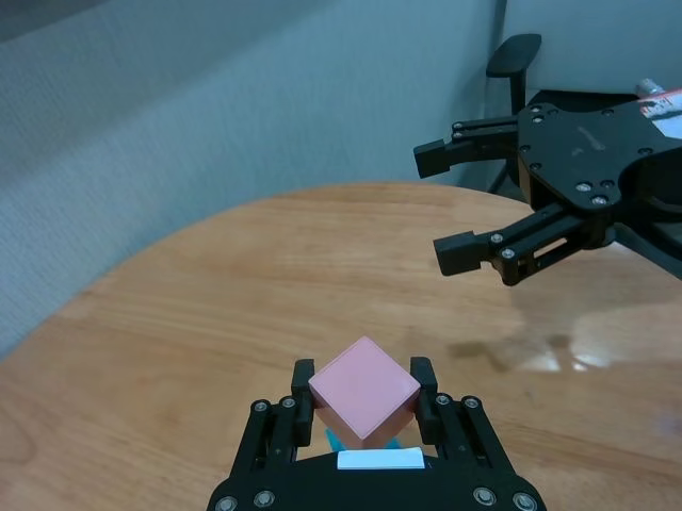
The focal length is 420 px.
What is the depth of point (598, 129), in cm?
19.6
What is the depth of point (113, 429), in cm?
29.9
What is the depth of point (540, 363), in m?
0.268
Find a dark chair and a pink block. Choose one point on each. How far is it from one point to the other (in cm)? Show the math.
Dark chair: at (519, 54), depth ≈ 98.1 cm
Pink block: at (363, 389), depth ≈ 14.9 cm
Offset across the image ≈ 68.0 cm
Depth offset = 98.1 − 14.9 = 83.2 cm
Straight-line distance = √(offset across the image² + depth offset²) = √(68.0² + 83.2²) = 107.5 cm
